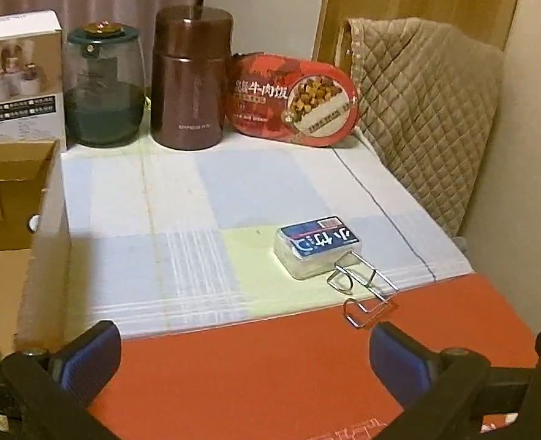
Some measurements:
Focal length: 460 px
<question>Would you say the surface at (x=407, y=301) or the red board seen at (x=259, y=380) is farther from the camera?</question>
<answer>surface at (x=407, y=301)</answer>
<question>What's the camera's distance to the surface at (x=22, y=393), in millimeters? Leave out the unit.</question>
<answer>74</answer>
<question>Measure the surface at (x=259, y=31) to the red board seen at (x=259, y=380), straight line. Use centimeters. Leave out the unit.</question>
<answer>85.3</answer>
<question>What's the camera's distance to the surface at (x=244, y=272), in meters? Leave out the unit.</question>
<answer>0.474</answer>
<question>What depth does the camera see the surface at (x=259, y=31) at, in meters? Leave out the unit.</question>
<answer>1.002</answer>
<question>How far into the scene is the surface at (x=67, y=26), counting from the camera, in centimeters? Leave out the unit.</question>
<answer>127.2</answer>
